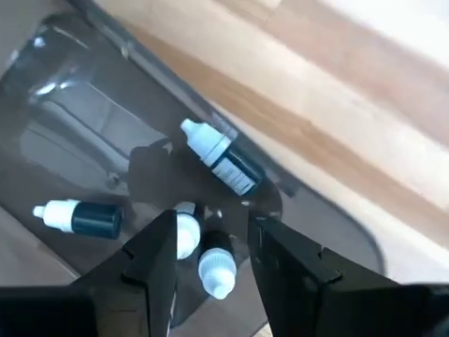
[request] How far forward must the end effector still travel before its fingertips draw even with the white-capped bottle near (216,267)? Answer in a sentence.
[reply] The along-axis distance from the fingertips to the white-capped bottle near (216,267) works out to 0.017 metres.
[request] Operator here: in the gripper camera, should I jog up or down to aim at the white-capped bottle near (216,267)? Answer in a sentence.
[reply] In the wrist camera frame, the gripper points at the white-capped bottle near (216,267) by going down.
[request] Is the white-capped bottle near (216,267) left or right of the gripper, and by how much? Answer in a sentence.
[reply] The side-to-side move that centers the gripper on the white-capped bottle near (216,267) is 0.003 metres to the right.
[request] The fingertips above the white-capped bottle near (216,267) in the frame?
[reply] Yes.
